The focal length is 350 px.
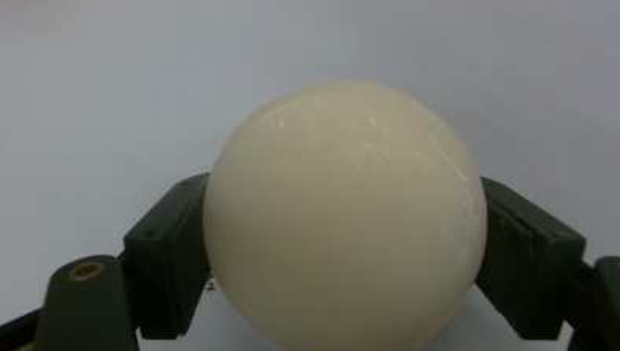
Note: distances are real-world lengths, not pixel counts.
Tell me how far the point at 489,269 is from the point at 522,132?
0.058 metres

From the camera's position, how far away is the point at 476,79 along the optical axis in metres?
0.119

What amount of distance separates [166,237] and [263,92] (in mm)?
74

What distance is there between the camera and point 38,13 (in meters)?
0.142

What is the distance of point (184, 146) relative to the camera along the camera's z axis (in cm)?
12.6

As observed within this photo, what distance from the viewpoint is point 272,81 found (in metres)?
0.127

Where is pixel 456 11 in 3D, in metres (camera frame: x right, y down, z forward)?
(0.053, -0.059, 0.124)

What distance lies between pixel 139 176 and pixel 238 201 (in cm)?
6.6

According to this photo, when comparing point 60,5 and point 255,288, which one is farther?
point 60,5

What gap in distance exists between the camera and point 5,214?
129mm

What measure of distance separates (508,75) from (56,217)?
171mm

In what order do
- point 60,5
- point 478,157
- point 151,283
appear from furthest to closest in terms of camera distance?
point 60,5
point 478,157
point 151,283

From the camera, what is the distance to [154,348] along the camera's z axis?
11.3 cm

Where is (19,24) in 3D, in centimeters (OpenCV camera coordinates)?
(-12.1, -6.3, 14.2)

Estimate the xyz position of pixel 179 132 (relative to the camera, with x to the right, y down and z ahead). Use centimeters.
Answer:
(-4.9, -1.6, 12.8)

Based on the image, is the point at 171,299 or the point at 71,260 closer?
the point at 171,299

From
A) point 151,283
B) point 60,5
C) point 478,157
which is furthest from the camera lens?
point 60,5

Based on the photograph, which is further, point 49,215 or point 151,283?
point 49,215

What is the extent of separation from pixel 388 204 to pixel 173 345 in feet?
0.296

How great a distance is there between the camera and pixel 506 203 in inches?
3.07

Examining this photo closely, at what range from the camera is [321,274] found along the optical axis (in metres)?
0.076

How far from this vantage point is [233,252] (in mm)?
81
